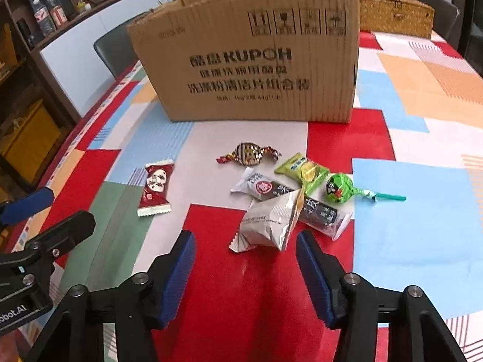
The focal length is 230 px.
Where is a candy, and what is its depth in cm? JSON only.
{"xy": [247, 153], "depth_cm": 21.5}
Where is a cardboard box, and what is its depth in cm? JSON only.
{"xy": [270, 47], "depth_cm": 17.8}
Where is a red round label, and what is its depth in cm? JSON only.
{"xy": [264, 186], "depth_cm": 18.8}
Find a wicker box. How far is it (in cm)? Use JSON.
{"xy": [383, 11], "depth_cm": 34.7}
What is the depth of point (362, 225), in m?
0.164
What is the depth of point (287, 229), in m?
0.138
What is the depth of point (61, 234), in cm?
9.4
